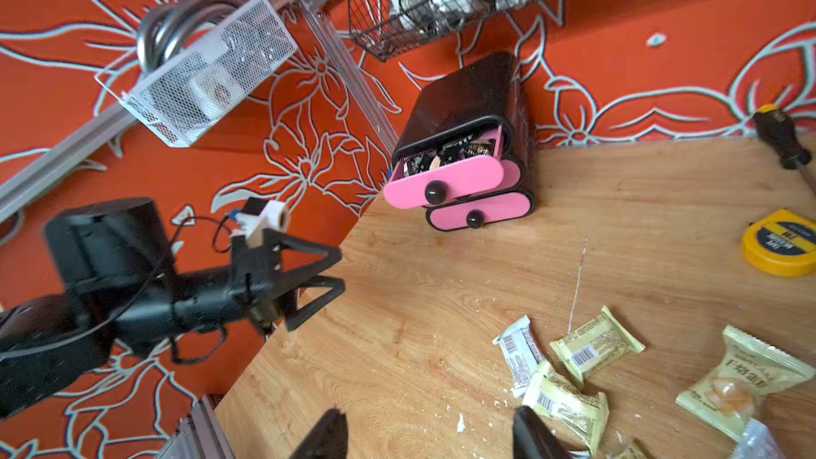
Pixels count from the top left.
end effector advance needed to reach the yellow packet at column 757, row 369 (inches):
4.8
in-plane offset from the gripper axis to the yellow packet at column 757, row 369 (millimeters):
right: 267, down: 104
